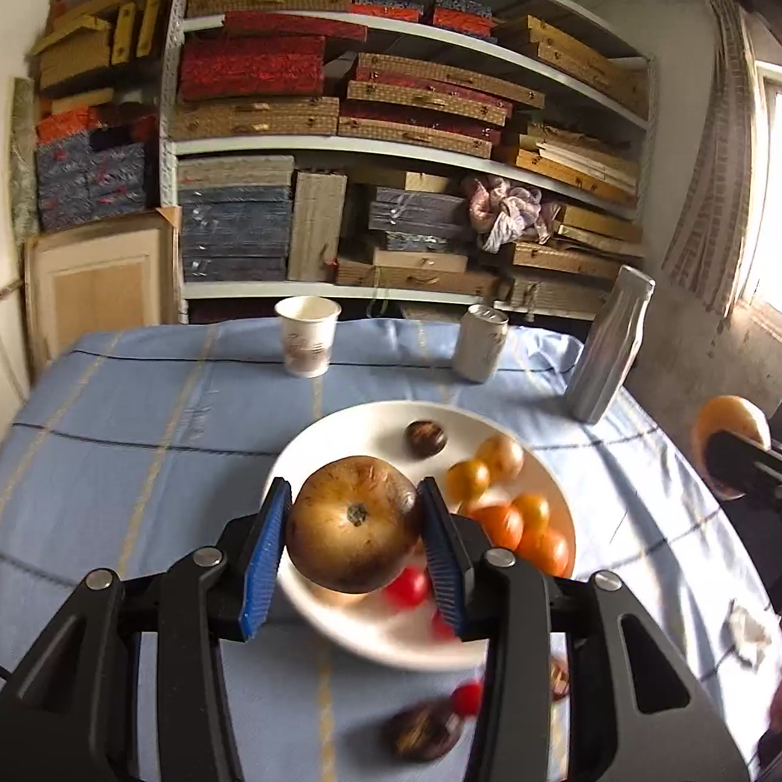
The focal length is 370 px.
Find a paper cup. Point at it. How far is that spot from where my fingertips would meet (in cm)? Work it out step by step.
Where the fingertips would meet: pixel (352, 493), depth: about 13.1 cm
Paper cup: pixel (307, 337), depth: about 41.8 cm
Ahead = object depth - fingertip depth = 41.8 - 13.1 = 28.7 cm
Right of the fingertips: about -5.1 cm
Down from the fingertips: about -10.2 cm
Straight-line distance = sqrt(ahead^2 + right^2 + down^2) = sqrt(28.7^2 + (-5.1)^2 + (-10.2)^2) = 30.9 cm
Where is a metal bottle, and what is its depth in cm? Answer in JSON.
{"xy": [608, 349], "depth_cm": 37.9}
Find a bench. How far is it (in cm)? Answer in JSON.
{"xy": [118, 434], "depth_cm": 33.8}
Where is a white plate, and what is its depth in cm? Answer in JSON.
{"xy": [358, 421], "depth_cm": 35.2}
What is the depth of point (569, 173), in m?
1.007
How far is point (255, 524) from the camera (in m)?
0.093
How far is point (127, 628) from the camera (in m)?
0.059
